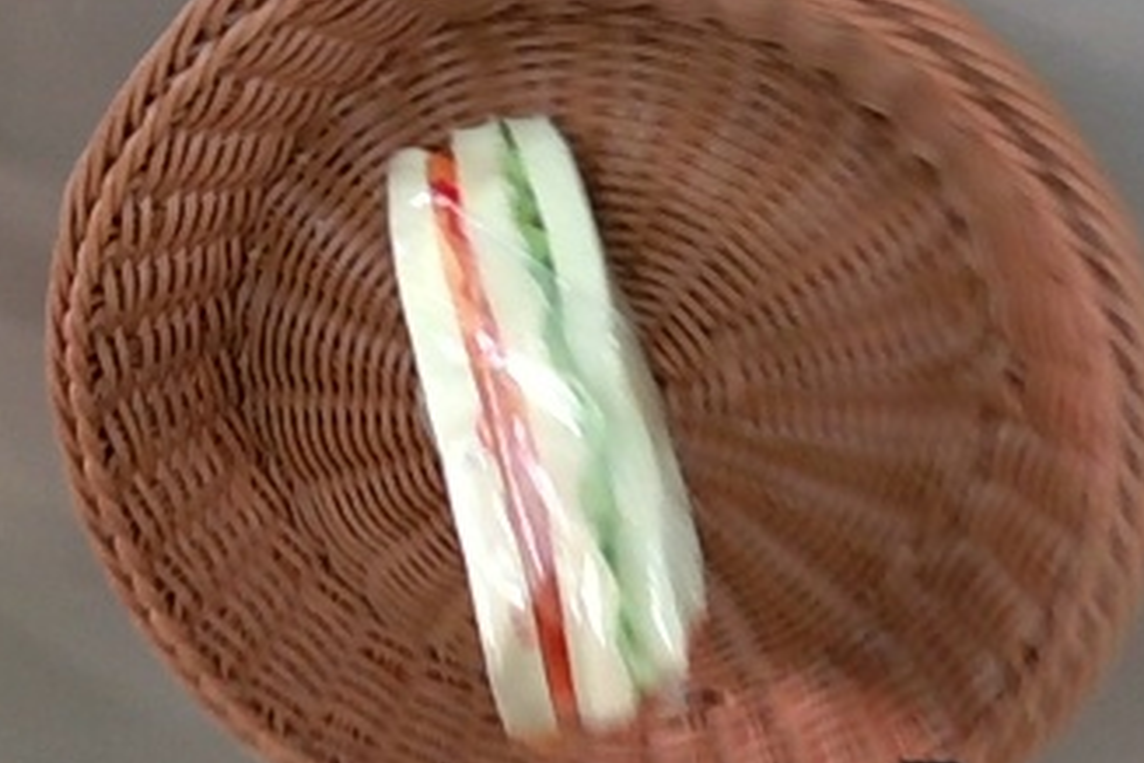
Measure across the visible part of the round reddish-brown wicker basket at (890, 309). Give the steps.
True size ≈ 29.1 cm
Opposite edges: (139, 69), (1079, 696)
Size in the image = √((1079 - 139)² + (696 - 69)²) = 1130 px
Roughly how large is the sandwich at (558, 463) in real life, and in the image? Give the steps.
True size ≈ 15.2 cm
Opposite edges: (478, 127), (620, 723)
Size in the image = √((620 - 478)² + (723 - 127)²) = 613 px
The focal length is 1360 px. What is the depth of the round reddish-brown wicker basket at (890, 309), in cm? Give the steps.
Distance = focal length · true size / size in the image = 1360 · 29.1 / 1130 = 35.0 cm
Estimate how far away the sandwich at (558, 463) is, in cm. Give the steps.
Distance = focal length · true size / size in the image = 1360 · 15.2 / 613 = 33.7 cm
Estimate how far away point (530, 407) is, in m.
0.321
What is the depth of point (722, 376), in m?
0.391
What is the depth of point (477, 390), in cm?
32.7
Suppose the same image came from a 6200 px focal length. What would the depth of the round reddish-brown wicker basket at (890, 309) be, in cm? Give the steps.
Distance = focal length · true size / size in the image = 6200 · 29.1 / 1130 = 159.7 cm
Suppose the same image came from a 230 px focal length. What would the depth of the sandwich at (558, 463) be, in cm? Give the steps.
Distance = focal length · true size / size in the image = 230 · 15.2 / 613 = 5.7 cm
